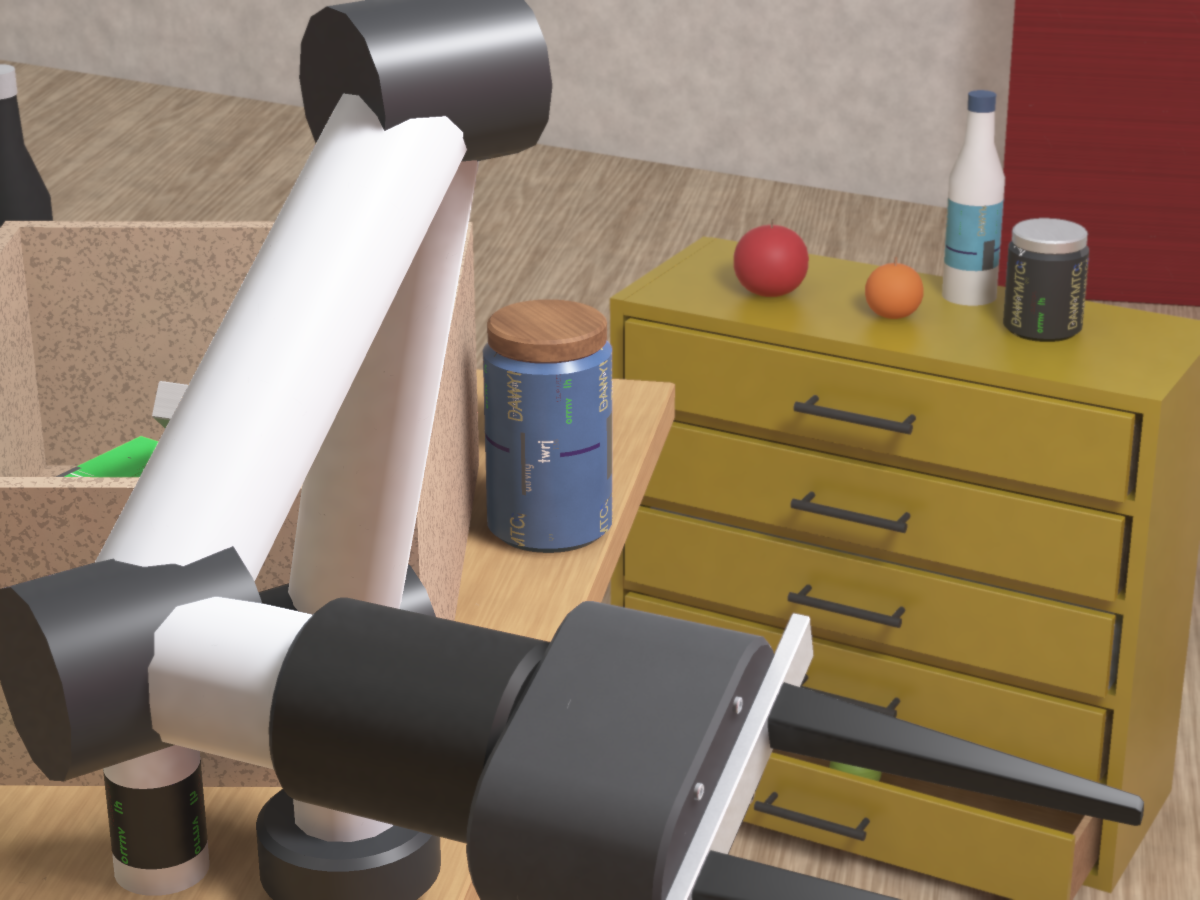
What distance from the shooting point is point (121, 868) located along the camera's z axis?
1.120m

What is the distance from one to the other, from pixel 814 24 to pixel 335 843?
382.6 cm

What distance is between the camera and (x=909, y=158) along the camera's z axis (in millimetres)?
4742

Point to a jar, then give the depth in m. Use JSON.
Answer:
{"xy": [548, 425], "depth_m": 1.405}

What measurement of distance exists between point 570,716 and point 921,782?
83.00 inches

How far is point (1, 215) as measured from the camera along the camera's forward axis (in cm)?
162.0

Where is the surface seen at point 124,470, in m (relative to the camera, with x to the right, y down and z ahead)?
(-0.280, 0.012, 1.380)

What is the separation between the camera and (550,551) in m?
1.444

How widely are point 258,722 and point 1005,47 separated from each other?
401.9 cm

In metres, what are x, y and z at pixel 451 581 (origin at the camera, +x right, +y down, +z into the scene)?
(-0.085, 0.075, 1.345)

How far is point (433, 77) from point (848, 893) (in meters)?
0.347

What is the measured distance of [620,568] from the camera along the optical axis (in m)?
2.739

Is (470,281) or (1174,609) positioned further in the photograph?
(1174,609)

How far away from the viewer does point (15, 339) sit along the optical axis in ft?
4.869

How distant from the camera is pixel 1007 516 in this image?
2453mm

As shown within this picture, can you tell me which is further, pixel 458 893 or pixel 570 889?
pixel 458 893

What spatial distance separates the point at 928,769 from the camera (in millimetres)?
702

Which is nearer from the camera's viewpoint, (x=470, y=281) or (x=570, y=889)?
(x=570, y=889)
